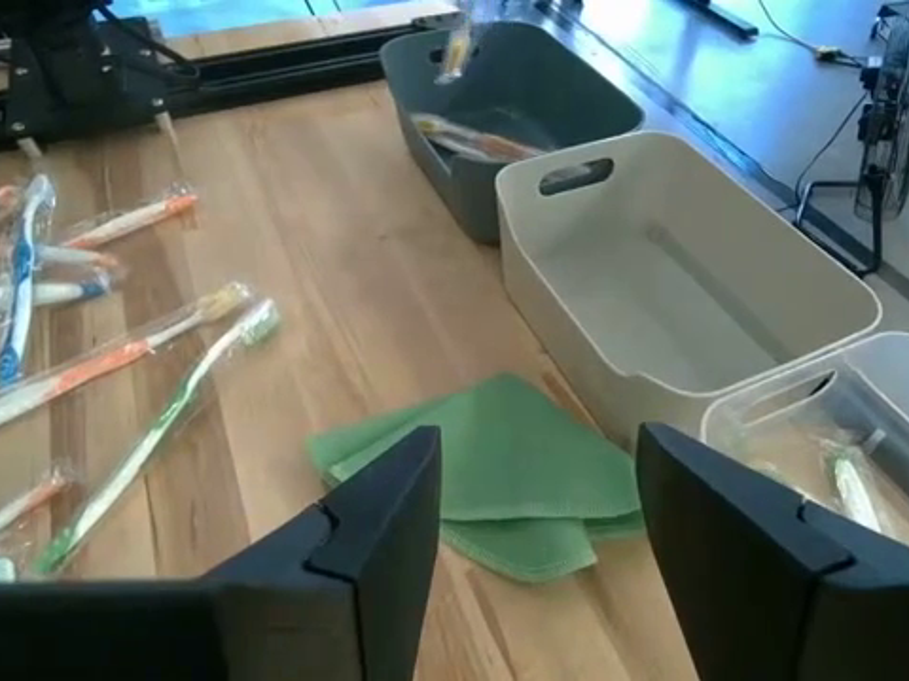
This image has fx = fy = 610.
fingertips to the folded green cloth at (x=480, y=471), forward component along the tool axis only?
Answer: The folded green cloth at (x=480, y=471): 17.2cm.
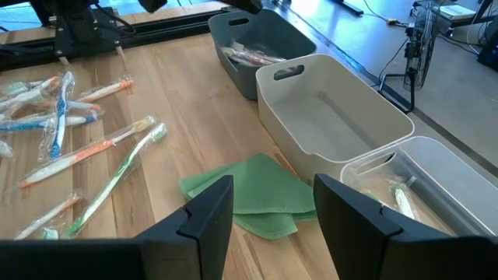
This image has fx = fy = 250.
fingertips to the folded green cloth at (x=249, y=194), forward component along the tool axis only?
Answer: The folded green cloth at (x=249, y=194): 17.2cm.
